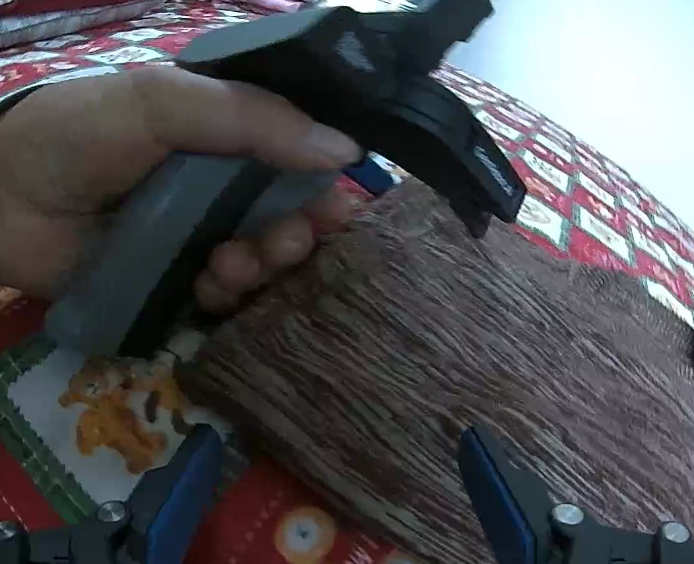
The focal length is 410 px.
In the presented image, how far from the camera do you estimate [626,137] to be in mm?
1553

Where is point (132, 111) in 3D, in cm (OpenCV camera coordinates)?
(-5.4, -4.5, 8.7)

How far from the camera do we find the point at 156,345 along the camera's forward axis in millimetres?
124

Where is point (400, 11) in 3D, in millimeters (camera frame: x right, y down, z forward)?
(19, -93, 116)

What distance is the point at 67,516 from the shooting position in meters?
0.077

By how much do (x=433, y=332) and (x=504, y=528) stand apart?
104mm

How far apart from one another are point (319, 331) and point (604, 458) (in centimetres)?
14.3

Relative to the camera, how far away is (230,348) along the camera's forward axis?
0.416ft

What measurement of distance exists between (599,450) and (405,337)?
0.357 ft

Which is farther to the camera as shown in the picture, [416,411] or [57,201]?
[416,411]

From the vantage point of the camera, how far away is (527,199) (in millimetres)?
384

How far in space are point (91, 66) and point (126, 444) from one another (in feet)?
1.342

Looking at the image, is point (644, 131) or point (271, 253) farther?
point (644, 131)

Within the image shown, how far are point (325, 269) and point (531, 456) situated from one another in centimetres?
11.4

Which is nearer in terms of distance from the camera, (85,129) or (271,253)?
(85,129)

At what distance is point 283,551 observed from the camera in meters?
0.095

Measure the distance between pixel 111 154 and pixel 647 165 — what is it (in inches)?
87.01

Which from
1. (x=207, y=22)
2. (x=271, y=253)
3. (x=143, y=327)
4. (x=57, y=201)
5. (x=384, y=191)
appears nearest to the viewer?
(x=57, y=201)

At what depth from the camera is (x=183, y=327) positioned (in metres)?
0.135

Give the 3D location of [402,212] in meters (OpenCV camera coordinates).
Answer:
(0.032, -0.041, 0.234)

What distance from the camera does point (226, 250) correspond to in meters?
0.127

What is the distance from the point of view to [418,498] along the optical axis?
114 mm

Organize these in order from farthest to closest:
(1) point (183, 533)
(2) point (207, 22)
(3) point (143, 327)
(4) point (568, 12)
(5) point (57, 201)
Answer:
(4) point (568, 12), (2) point (207, 22), (3) point (143, 327), (5) point (57, 201), (1) point (183, 533)
